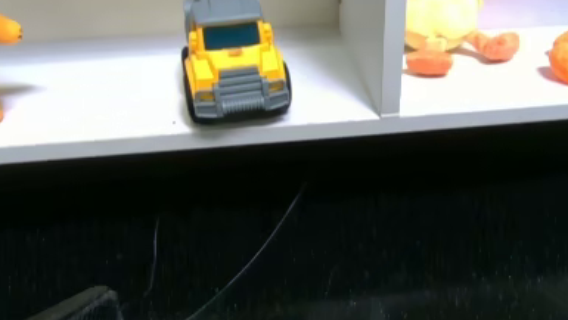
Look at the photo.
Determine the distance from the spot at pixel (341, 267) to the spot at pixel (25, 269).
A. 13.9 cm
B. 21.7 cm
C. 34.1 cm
B. 21.7 cm
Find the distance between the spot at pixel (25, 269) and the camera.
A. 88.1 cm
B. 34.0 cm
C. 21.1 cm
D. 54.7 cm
B. 34.0 cm
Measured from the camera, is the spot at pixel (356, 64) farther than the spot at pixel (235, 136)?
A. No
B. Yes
B. Yes
